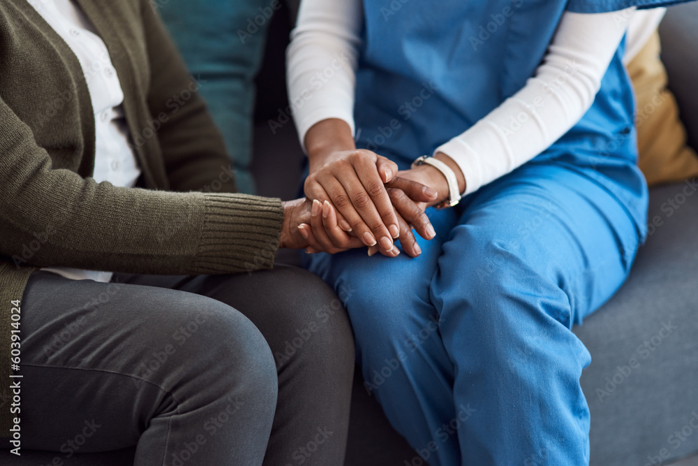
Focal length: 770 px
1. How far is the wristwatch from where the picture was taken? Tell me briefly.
From the lens, the wristwatch is about 90.0 cm away.
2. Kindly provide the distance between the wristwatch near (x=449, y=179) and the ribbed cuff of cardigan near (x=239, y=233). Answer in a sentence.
In the real scene, the wristwatch near (x=449, y=179) and the ribbed cuff of cardigan near (x=239, y=233) are separated by 25.1 cm, point to point.
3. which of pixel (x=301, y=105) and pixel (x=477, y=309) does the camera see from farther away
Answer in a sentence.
Looking at pixel (x=301, y=105) and pixel (x=477, y=309), the one further back is pixel (x=301, y=105).
